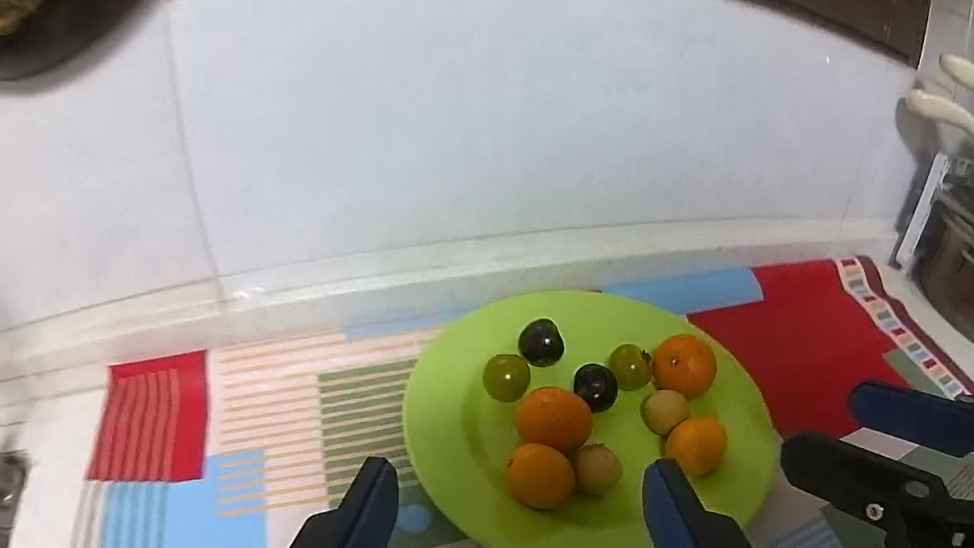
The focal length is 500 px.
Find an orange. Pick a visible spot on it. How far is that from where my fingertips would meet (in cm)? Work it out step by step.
Where the fingertips would meet: at (519, 470), depth ≈ 13.1 cm
Orange: at (551, 417), depth ≈ 25.0 cm
Forward = object depth - fingertip depth = 25.0 - 13.1 = 11.9 cm
Right of the fingertips ≈ 1.6 cm
Down from the fingertips ≈ 0.4 cm
Straight-line distance = √(forward² + right² + down²) = √(11.9² + 1.6² + 0.4²) = 12.0 cm
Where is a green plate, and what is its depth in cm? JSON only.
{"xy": [460, 435], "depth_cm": 26.9}
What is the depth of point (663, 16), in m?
0.271
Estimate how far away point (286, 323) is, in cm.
31.1
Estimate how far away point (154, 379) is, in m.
0.275
